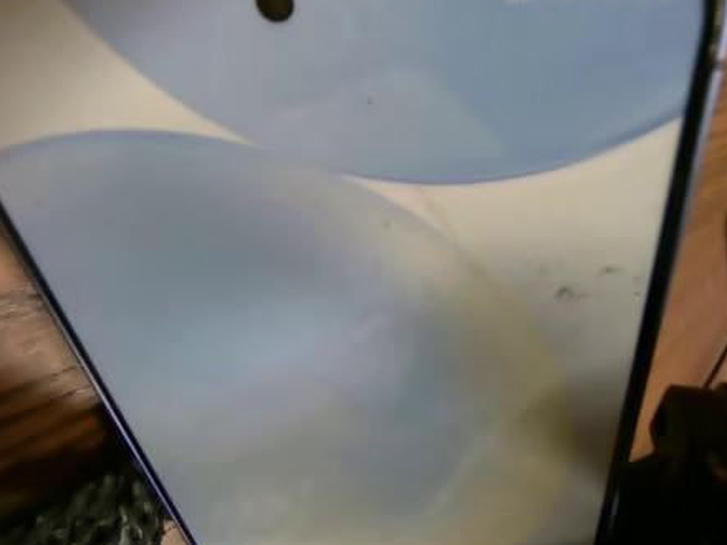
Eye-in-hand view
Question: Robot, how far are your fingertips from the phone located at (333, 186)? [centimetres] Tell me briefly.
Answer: The phone located at (333, 186) sits 5.8 centimetres from the gripper's fingertips.

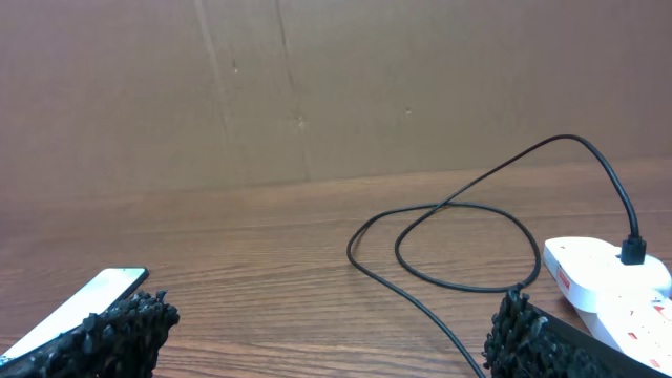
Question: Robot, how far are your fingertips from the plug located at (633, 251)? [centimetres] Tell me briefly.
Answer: The plug located at (633, 251) sits 29.8 centimetres from the gripper's fingertips.

